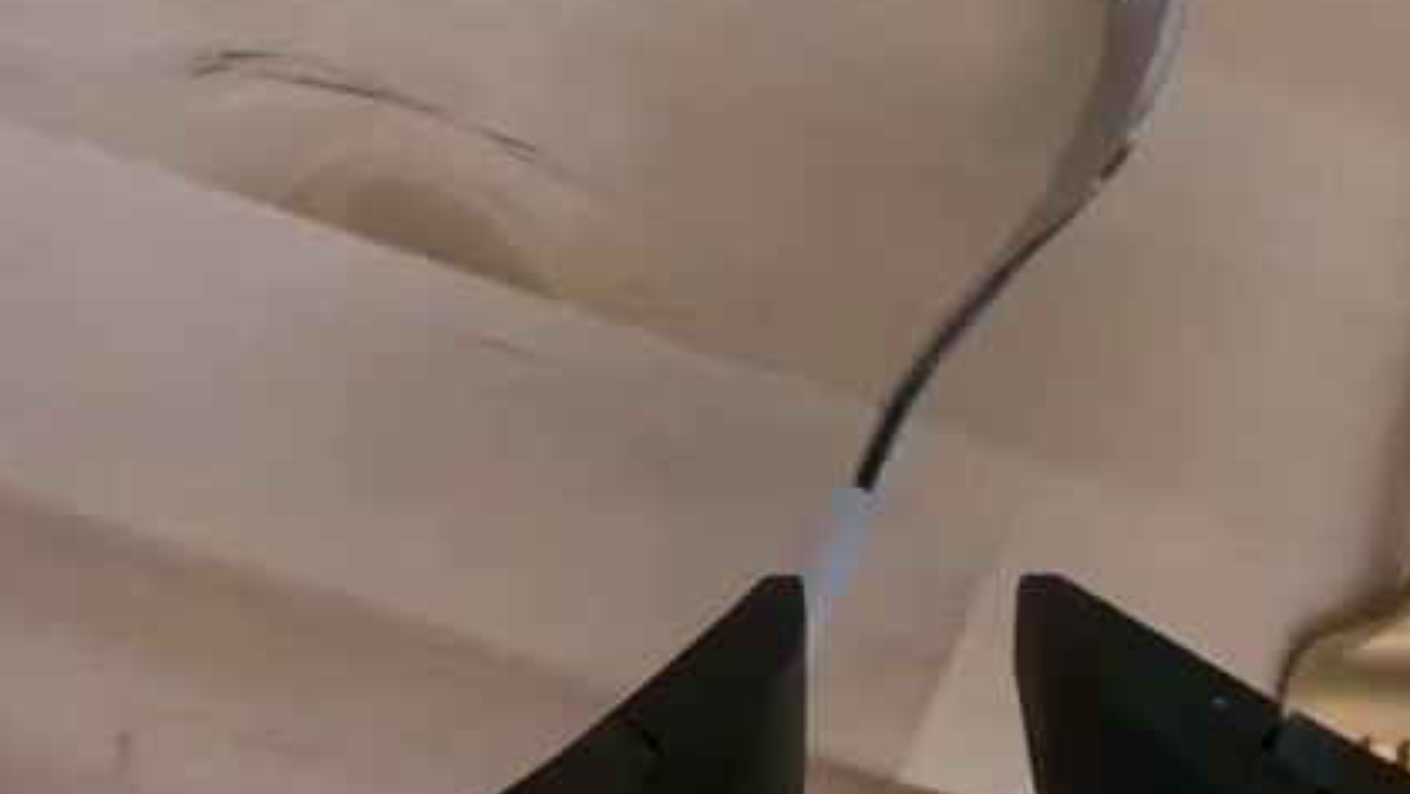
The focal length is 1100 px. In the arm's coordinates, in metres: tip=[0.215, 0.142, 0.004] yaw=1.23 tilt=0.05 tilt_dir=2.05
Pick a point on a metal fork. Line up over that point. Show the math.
Metal fork: pixel (1381, 677)
Going straight down, the gripper lands at: (911, 541)
Error right in the image ≈ 0.058 m
Error up in the image ≈ -0.019 m
Image right, in the arm's axes = (cos(yaw), sin(yaw)) = (cos(1.23), sin(1.23)) = (0.334, 0.942)
Image up, in the arm's axes = (-sin(yaw), cos(yaw)) = (-0.942, 0.334)
Move = error right × image right + error up × image up = 0.058 × (0.334, 0.942) + (-0.019) × (-0.942, 0.334) = (0.037, 0.048) m
Target = tip + move = (0.215, 0.142) + (0.037, 0.048) = (0.252, 0.190) m
Distance to move = √(0.037² + 0.048²) = 0.061 m
Lined up already (within 0.02 m)? 0.061 ≥ 0.02, so no
